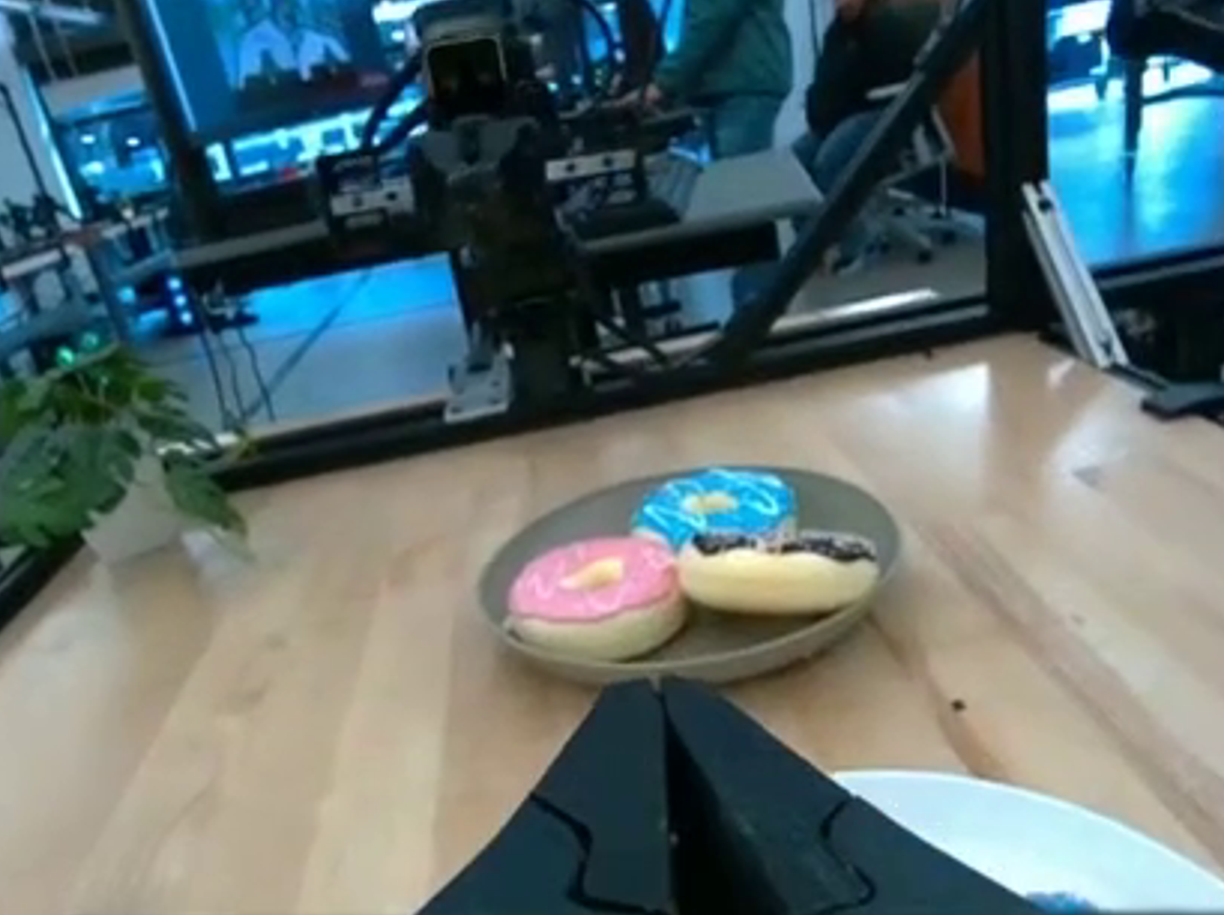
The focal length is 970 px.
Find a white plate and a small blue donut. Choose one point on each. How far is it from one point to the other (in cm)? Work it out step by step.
White plate: at (1036, 841), depth ≈ 27.6 cm
Small blue donut: at (716, 500), depth ≈ 48.8 cm
Offset in the image plane ≈ 12.0 cm
Depth offset = 48.8 - 27.6 = 21.2 cm
Distance = √(offset in the image plane² + depth offset²) = √(12.0² + 21.2²) = 24.4 cm
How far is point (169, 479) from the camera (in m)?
0.608
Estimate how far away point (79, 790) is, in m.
0.422
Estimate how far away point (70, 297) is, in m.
4.358
